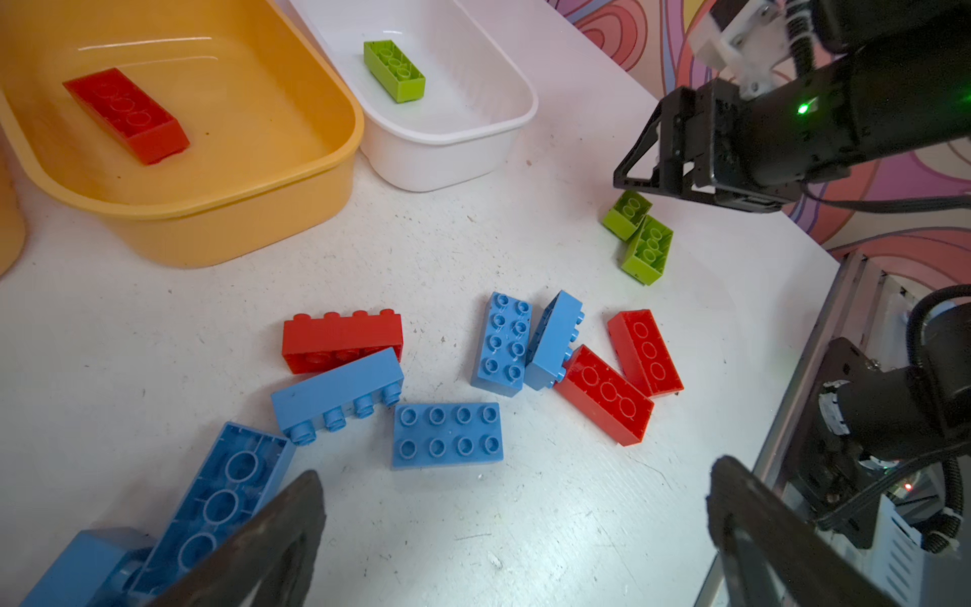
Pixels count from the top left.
Cropping away the half of the image without the part of the yellow container near (x=220, y=59), which half would be kept, left or right?
Answer: Left
If the blue brick near (x=443, y=435) and the lime green lego near (x=396, y=72) were towed in a line straight toward the camera, would the lime green lego near (x=396, y=72) be in front?
Answer: No
